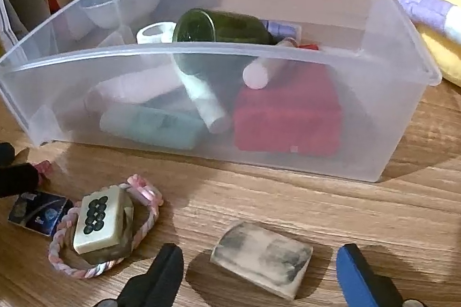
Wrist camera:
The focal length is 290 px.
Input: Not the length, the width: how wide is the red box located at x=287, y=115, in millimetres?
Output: 46
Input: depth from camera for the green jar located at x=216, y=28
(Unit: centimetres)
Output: 15
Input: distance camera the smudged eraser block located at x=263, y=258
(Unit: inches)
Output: 5
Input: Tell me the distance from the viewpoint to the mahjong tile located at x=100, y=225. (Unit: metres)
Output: 0.12
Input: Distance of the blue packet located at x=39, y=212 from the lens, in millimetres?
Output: 139
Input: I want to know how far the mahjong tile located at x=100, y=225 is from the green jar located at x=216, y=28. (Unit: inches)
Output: 5
